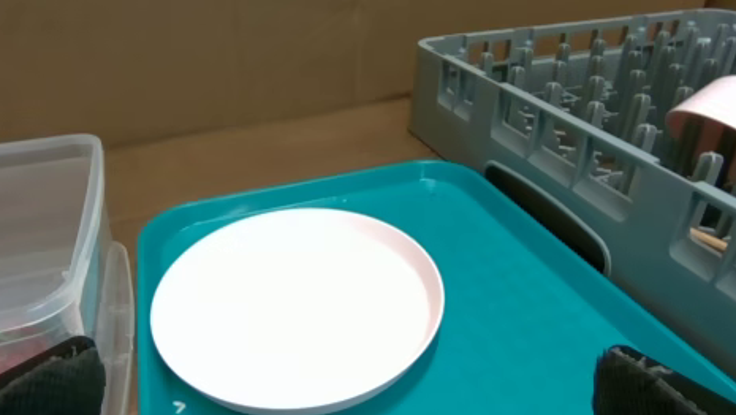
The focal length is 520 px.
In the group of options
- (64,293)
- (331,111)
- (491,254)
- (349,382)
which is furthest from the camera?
(331,111)

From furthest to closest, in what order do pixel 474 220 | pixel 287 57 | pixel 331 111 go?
pixel 331 111 > pixel 287 57 > pixel 474 220

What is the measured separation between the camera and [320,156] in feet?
1.810

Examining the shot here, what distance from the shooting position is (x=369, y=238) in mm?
397

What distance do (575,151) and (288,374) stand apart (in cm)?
26.8

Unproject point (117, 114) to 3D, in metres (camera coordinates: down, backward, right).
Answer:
(-0.102, -0.552, -0.276)

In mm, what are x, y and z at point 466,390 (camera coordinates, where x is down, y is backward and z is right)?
(103, -297, 55)

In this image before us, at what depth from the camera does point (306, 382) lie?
0.295m

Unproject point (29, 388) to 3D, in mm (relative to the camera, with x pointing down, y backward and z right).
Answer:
(26, -74, -49)

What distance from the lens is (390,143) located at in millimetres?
581

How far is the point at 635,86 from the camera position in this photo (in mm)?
628

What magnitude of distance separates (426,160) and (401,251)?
14.5cm

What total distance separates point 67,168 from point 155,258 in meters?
0.092

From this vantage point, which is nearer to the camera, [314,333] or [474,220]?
[314,333]

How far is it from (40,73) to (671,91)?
0.708 m

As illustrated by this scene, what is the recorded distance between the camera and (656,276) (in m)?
0.336

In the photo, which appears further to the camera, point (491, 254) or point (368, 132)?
point (368, 132)

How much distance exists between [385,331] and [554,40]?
489 millimetres

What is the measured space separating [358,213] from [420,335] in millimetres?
156

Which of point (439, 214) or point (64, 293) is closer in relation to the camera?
point (64, 293)

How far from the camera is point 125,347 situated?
0.312 m

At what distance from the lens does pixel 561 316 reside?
347 mm

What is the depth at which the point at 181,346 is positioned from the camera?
0.306m
